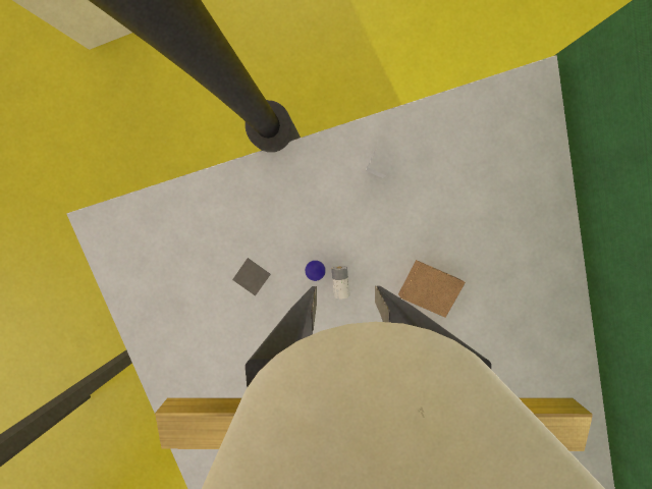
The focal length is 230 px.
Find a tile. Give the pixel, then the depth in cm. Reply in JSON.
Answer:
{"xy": [251, 276], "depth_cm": 50.1}

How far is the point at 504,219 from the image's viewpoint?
1.512 feet

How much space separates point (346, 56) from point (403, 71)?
0.285m

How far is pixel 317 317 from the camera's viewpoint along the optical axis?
512 mm

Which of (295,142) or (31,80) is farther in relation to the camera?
(31,80)

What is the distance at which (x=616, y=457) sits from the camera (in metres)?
0.543

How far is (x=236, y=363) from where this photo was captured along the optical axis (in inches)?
21.24

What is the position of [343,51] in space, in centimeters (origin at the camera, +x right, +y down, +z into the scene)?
(8.6, -92.9, 110.7)

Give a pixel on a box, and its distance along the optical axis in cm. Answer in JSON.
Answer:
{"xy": [431, 288], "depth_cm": 46.4}

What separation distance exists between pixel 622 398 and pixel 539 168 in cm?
52.6

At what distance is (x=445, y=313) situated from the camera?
1.542ft

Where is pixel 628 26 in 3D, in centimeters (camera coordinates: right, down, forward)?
(43.9, -31.6, 33.5)

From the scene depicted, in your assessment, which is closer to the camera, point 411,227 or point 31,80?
point 411,227

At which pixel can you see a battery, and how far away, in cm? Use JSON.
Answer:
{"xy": [340, 281], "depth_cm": 46.3}

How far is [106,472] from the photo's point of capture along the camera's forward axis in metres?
1.569

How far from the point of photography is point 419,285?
1.522 feet

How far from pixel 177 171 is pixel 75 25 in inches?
27.77

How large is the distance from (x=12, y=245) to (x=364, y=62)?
2.211 metres

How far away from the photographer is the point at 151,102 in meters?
1.186

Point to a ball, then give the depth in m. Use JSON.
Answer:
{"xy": [315, 270], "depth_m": 0.452}
